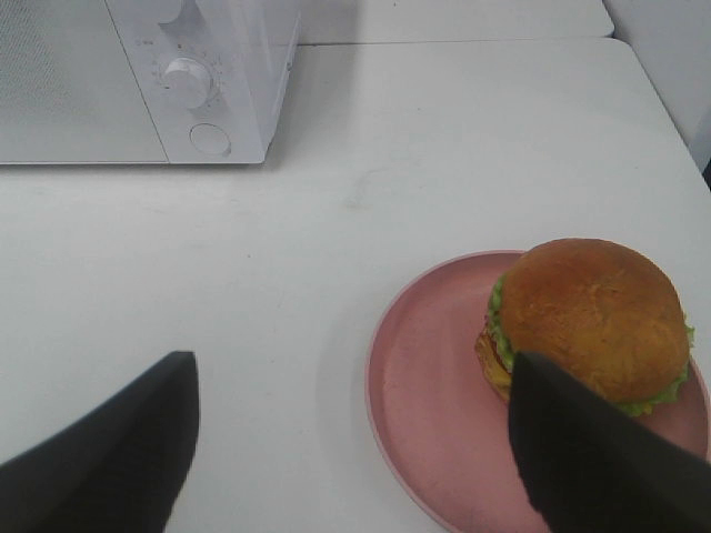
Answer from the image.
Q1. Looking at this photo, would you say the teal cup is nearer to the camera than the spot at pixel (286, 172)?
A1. not in view

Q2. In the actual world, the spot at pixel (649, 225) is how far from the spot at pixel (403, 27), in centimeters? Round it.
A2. 41 centimetres

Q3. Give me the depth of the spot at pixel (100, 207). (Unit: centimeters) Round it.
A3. 52 centimetres

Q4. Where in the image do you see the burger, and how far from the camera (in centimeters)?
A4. (589, 317), 29 centimetres

